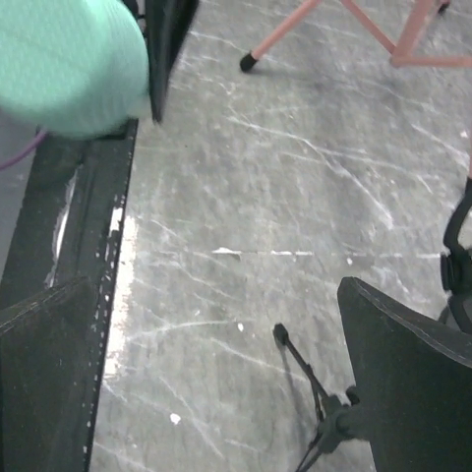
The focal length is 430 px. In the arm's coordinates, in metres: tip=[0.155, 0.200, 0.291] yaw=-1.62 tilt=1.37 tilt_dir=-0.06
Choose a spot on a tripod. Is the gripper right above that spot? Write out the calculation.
Tripod: pixel (333, 428)
Spot straight below the gripper: (217, 400)
Offset right in the picture ≈ 0.087 m
Offset up in the picture ≈ -0.030 m
Picture right, in the arm's axes = (cos(yaw), sin(yaw)) = (cos(-1.62), sin(-1.62)) = (-0.049, -0.999)
Picture up, in the arm's axes = (-sin(yaw), cos(yaw)) = (0.999, -0.049)
Move = offset right × picture right + offset up × picture up = 0.087 × (-0.049, -0.999) + (-0.030) × (0.999, -0.049) = (-0.034, -0.085) m
New position = tip + move = (0.155, 0.200) + (-0.034, -0.085) = (0.121, 0.115) m
Distance to move = √((-0.034)² + (-0.085)²) = 0.092 m
Lined up (within 0.02 m)? 0.092 ≥ 0.02, so no
